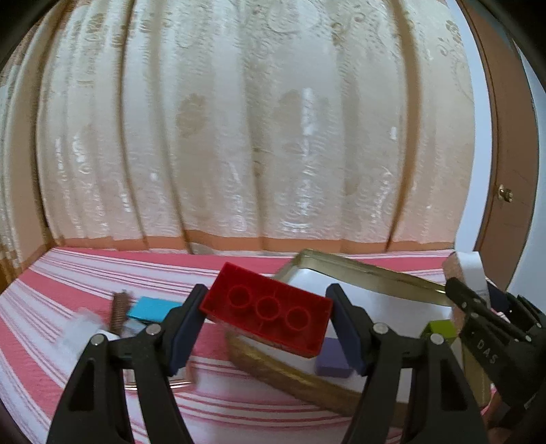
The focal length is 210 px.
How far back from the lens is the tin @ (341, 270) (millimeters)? around 307 mm
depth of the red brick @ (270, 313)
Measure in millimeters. around 99 mm
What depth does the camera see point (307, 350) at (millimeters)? around 85 mm
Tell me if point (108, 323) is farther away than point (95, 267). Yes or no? no
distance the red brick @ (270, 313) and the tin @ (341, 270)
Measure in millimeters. around 238 mm
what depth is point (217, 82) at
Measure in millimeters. around 259 mm
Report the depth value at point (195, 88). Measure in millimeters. around 275 mm
